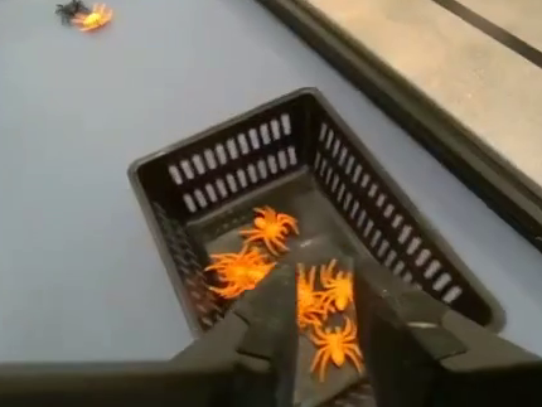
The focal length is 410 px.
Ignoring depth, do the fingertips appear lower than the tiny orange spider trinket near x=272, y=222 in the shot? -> yes
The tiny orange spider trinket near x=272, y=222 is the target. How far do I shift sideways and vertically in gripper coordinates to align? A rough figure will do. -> left: 2 cm, down: 4 cm
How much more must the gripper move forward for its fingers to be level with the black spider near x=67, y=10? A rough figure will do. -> 32 cm
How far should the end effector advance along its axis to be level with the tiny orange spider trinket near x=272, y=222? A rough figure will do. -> 13 cm
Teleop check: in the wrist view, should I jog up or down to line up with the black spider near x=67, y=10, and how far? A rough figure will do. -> up: 10 cm
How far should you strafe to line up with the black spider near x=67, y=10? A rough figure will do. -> left: 21 cm
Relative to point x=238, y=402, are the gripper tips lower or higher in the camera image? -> higher
